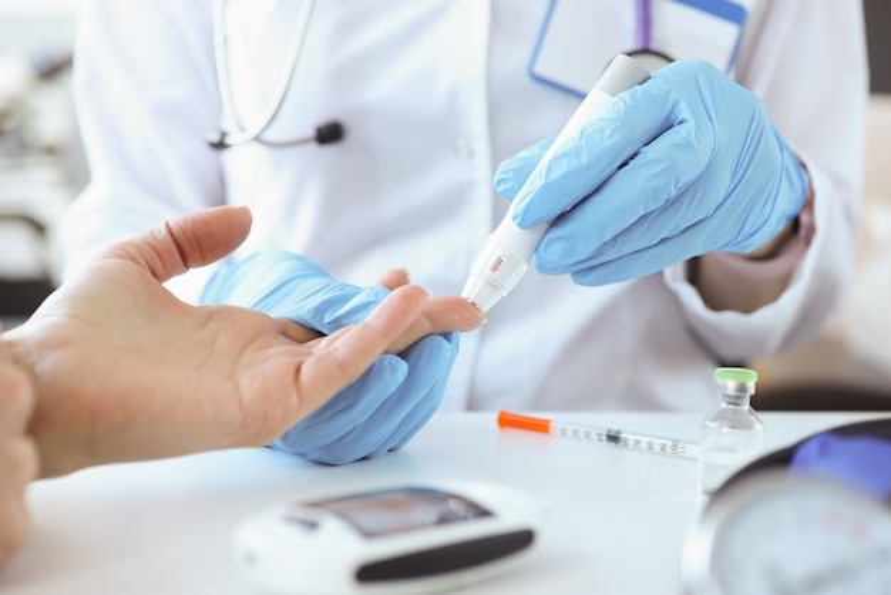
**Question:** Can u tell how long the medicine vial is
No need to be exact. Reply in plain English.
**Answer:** My estimate is 5 cm.

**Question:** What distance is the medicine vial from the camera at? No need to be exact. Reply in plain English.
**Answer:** Its depth is about 56 cm.

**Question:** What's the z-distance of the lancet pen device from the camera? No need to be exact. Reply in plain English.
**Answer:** Depth: 59 cm.

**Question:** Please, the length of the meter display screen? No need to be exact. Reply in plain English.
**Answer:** close to 5 cm

